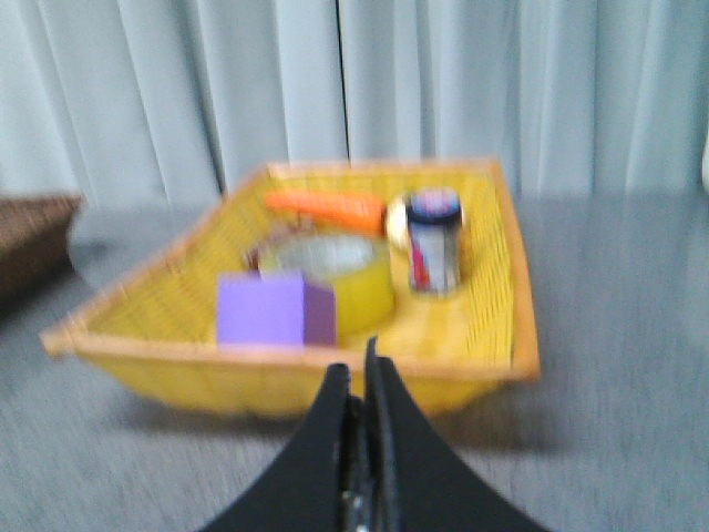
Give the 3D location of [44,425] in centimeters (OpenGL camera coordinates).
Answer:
(-20.4, -11.5, -36.7)

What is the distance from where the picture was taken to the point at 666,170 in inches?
29.06

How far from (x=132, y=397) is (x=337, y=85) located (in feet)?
1.627

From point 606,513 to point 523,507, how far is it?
0.130 feet

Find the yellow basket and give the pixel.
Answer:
[487, 357]

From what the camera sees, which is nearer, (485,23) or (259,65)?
(485,23)

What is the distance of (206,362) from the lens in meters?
0.313

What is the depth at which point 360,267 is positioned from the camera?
42.7 centimetres

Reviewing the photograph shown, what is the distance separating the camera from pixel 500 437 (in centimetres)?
32.7

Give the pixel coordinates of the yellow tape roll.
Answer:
(334,278)

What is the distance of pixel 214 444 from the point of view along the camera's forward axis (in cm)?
34.0

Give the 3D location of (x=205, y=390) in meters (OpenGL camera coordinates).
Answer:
(-0.091, -0.086, -0.341)

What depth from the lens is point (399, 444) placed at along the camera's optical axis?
81mm

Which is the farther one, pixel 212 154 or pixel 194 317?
pixel 212 154

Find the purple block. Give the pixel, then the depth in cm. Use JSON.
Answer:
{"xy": [275, 311], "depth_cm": 32.7}

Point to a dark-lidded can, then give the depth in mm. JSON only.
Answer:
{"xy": [434, 239], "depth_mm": 461}

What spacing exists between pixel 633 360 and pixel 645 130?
17.51 inches

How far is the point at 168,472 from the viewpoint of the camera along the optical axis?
0.320 meters

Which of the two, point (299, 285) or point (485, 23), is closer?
point (299, 285)

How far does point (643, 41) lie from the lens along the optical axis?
26.82 inches

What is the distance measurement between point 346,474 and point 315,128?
715mm
